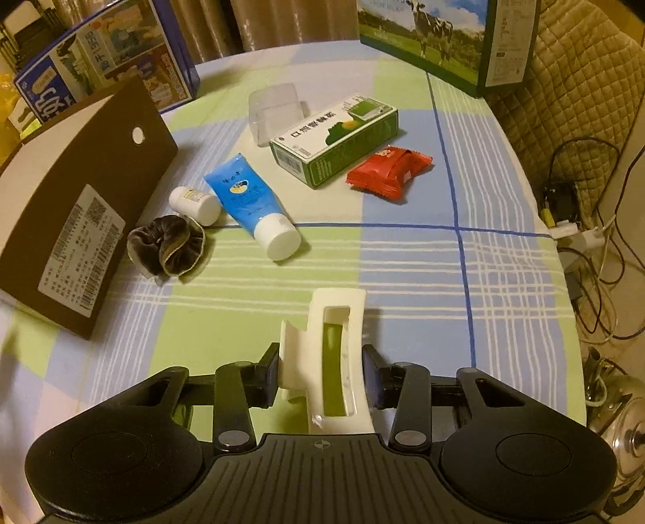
Checking: how far is the white hair clip seen at (334, 354) from my camera right now (mm)? Number only. -> 138
For this image, is the camera closer to point (216, 139) or not, when compared with point (224, 271)? (Y/N) -> N
Which of point (524, 80) and the blue tube seen at (250, 201) is at the greater distance from the camera? -> point (524, 80)
is the checked bench seen at (403, 258) further away than 90 mm from cam
(Y/N) -> Y
Can you tell me whether point (228, 98) or point (313, 378) is closer to the camera? -> point (313, 378)
Which one is closer up, point (316, 104) or point (304, 480)? -> point (304, 480)
